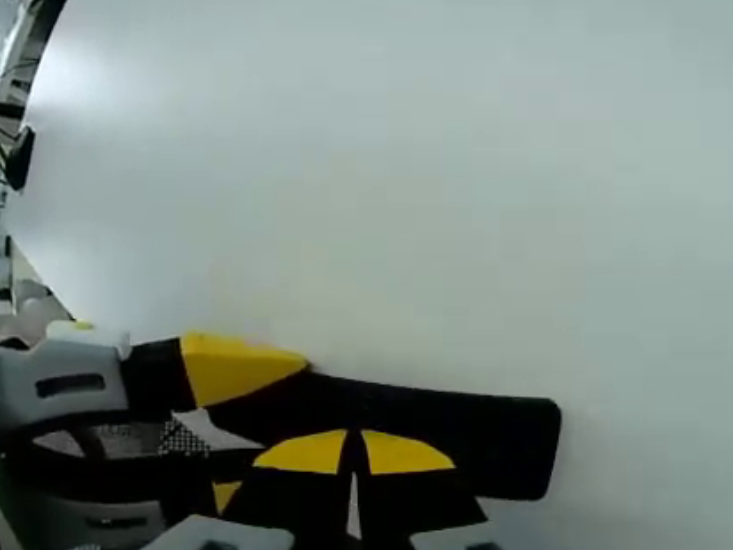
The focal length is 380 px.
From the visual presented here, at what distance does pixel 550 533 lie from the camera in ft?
0.364

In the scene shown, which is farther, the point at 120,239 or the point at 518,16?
the point at 120,239

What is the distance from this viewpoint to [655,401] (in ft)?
0.318

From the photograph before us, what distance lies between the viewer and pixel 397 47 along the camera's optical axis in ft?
0.442

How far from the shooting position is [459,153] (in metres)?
0.127

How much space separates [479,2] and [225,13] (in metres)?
0.156

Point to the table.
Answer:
(500, 104)

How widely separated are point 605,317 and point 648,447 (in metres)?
0.054

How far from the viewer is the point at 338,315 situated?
0.489 feet

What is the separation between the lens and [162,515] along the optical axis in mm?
106

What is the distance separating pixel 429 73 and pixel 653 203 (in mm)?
96

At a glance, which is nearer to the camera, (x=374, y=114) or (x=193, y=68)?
(x=374, y=114)

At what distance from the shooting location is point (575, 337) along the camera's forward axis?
111mm

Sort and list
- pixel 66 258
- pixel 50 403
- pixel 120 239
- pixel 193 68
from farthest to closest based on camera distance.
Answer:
pixel 66 258, pixel 120 239, pixel 193 68, pixel 50 403

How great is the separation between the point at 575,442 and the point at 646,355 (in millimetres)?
39

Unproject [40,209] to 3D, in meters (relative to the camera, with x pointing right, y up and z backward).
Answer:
(-0.407, 0.078, -0.332)

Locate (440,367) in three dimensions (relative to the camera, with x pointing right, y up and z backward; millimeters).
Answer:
(27, -34, -132)

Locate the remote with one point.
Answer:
(486, 433)

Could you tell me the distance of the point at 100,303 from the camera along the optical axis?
0.242 m
